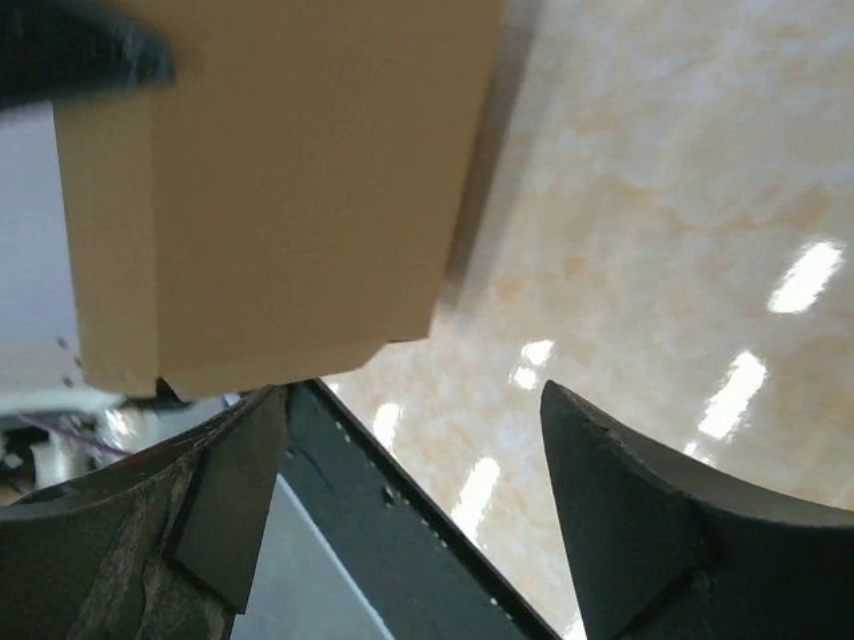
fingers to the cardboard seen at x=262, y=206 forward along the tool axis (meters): 0.109
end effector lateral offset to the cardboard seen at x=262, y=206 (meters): left 0.069
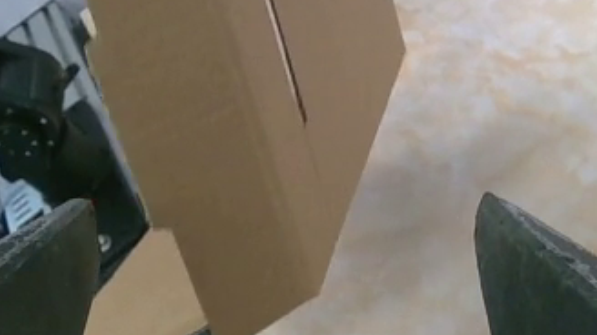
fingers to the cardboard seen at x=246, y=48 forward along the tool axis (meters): 0.048
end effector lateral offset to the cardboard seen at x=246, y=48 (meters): left 0.011
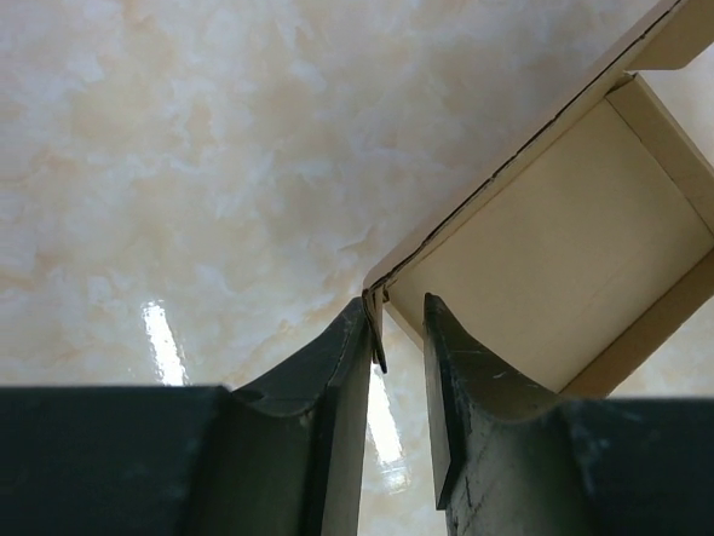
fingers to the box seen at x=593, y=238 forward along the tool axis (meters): 0.123
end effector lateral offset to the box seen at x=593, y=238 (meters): right 0.129
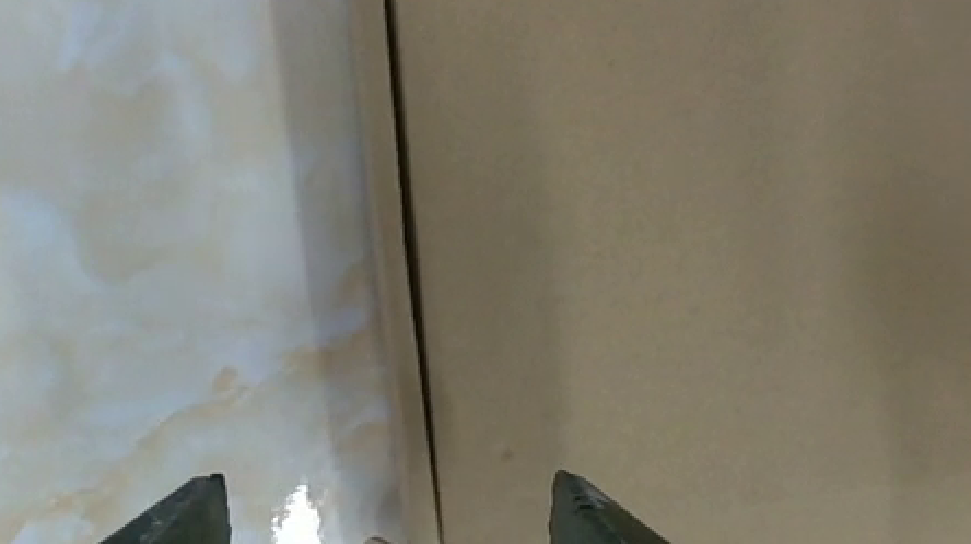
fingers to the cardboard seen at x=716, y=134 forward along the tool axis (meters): 0.070
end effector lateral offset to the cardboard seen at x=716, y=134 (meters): right 0.066
